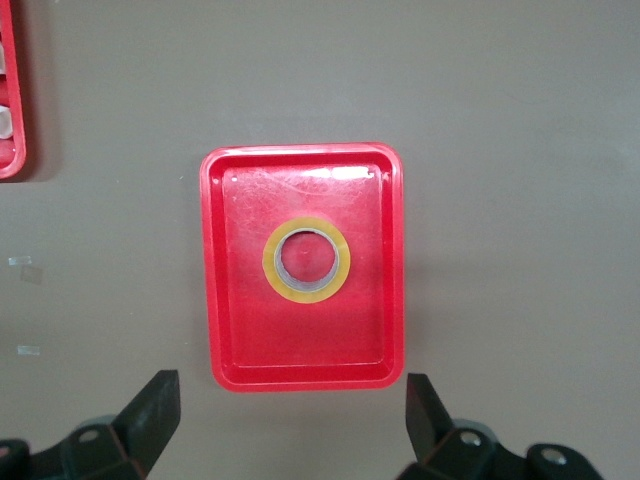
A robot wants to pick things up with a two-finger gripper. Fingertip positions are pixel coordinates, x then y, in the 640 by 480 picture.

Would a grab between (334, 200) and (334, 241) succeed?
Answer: No

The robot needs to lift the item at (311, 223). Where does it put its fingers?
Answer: [[260, 243], [290, 252]]

